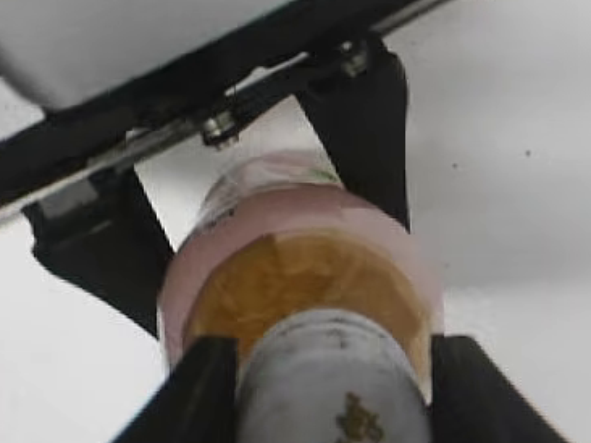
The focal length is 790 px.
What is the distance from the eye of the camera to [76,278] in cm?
18.3

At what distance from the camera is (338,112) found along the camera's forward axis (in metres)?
0.188

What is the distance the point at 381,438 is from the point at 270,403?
1.5 cm

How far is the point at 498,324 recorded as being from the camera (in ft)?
1.096

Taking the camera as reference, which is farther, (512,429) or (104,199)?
(104,199)

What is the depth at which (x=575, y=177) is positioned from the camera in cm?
32.9

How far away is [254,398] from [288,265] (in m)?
0.039

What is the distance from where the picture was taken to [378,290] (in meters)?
0.143

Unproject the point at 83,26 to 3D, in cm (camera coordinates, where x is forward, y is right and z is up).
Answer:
(10.6, -2.8, 2.5)

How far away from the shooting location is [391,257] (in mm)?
147

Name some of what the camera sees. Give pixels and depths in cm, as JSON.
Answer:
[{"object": "white cap", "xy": [333, 430], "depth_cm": 10.1}]

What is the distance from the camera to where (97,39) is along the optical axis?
108mm

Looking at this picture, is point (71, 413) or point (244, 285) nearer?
point (244, 285)

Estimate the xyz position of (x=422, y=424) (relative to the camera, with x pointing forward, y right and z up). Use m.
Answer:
(0.104, 0.017, -0.027)

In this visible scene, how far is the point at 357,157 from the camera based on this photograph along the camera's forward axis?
0.194 m

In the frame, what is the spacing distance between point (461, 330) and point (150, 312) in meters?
0.180

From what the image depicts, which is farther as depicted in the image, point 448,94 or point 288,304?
point 448,94

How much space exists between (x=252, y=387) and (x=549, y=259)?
25.4cm
